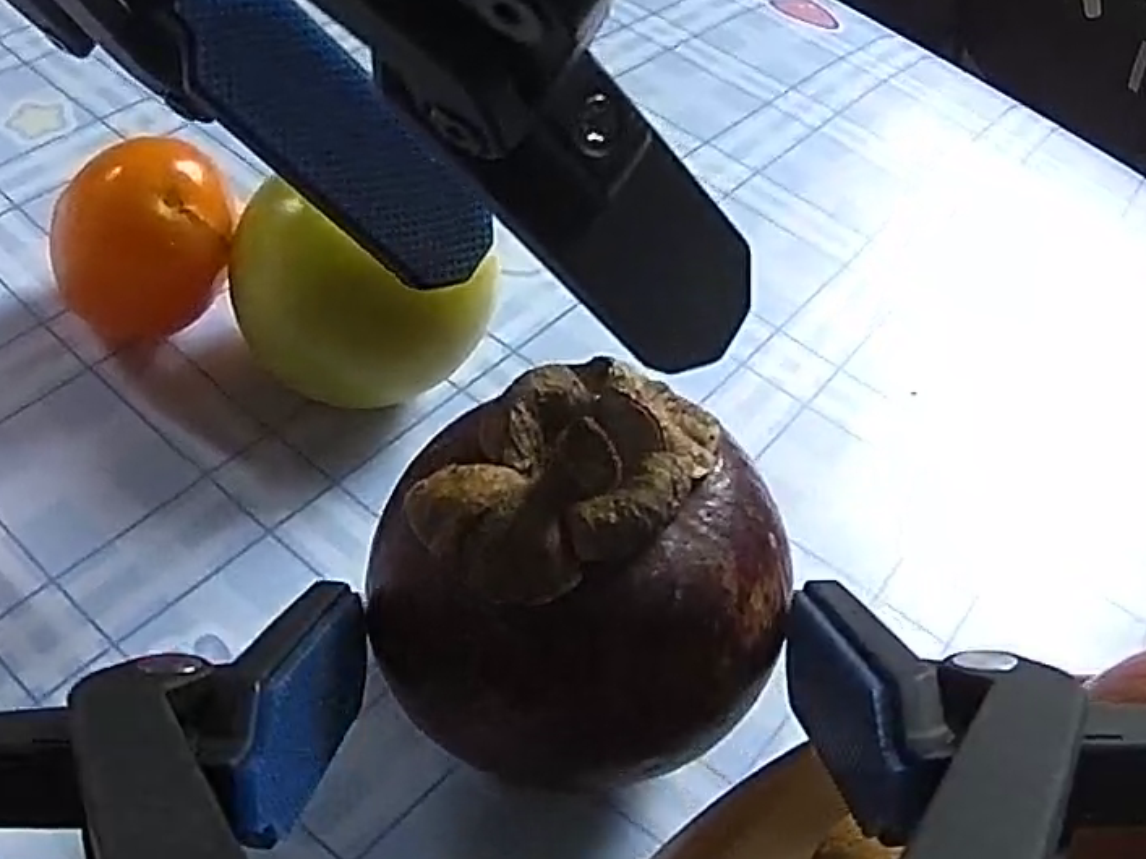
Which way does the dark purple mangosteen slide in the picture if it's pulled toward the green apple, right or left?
Left.
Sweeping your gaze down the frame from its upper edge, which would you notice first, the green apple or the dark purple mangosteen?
The green apple.
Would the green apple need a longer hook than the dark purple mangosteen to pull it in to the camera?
Yes.
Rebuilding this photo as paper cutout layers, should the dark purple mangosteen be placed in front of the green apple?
Yes.
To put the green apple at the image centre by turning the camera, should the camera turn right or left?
Left.
